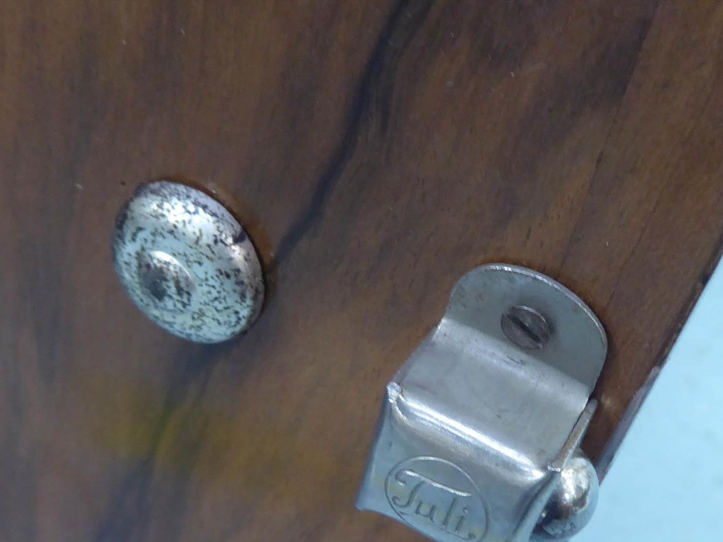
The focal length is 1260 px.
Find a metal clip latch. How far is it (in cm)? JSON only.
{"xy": [493, 422], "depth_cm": 14.0}
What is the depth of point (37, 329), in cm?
18.5
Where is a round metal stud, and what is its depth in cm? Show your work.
Location: (187, 262)
Opposite edges: (133, 195), (242, 331)
Span in pixels = sqrt((242 - 133)**2 + (331 - 195)**2) = 174 px
Physical span ~ 2.1 cm
Distance = focal length * physical span / span in pixels = 1260 * 2.1 / 174 = 15.2 cm
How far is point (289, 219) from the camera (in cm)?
15.0
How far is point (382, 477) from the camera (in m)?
0.14
